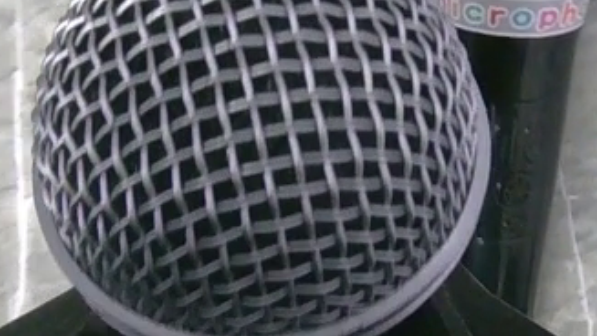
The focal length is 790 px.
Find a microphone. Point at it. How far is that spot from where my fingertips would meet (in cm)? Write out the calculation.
Where the fingertips would meet: at (292, 235), depth ≈ 14.9 cm
Microphone: at (261, 134), depth ≈ 8.4 cm
Ahead = object depth − fingertip depth = 8.4 − 14.9 = -6.5 cm
Right of the fingertips ≈ -0.1 cm
Down from the fingertips ≈ -1.9 cm
Total distance = √(ahead² + right² + down²) = √((-6.5)² + (-0.1)² + (-1.9)²) = 6.8 cm
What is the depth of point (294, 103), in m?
0.084
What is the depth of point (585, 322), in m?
0.245
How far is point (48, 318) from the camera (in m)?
0.095
